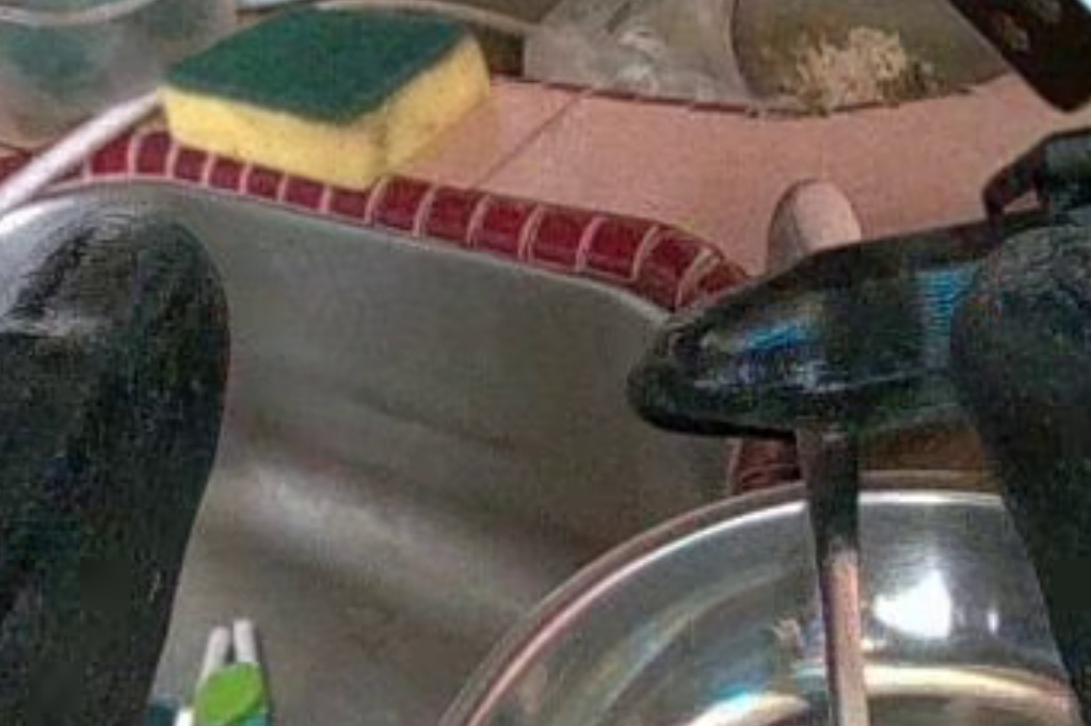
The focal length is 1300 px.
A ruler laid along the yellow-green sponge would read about 10.5 centimetres.
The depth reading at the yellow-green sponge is 41.3 centimetres.
